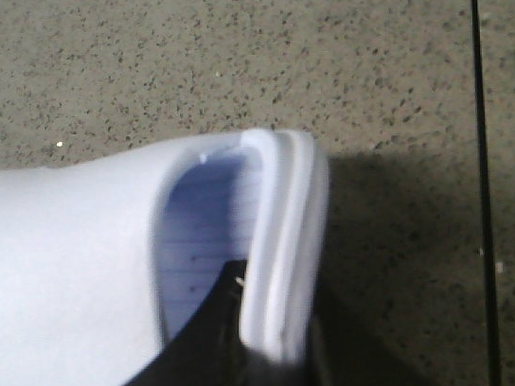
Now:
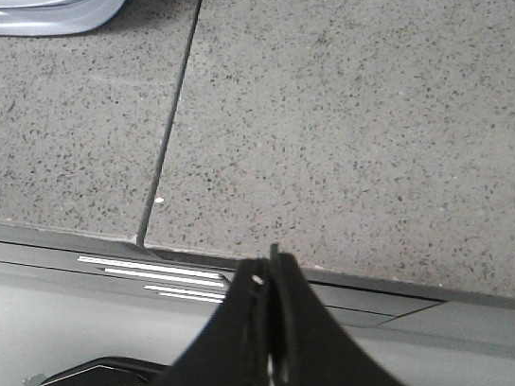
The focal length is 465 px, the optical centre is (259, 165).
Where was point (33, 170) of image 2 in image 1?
out of view
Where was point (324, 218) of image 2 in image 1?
out of view
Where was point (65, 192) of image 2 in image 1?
out of view
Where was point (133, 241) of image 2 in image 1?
out of view
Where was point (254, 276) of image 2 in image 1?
on the gripper
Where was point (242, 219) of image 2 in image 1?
out of view
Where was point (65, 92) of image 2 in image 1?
out of view
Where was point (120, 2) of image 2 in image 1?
out of view
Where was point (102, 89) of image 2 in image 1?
out of view
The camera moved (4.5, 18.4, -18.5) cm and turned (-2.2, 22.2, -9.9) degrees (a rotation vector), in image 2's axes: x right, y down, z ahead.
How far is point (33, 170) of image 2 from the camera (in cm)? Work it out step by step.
Match in image 1: out of view, so can't triangulate
Estimated depth ≈ 27.5 cm
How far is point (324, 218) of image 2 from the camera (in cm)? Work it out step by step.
Match in image 1: out of view, so can't triangulate
Estimated depth ≈ 25.3 cm
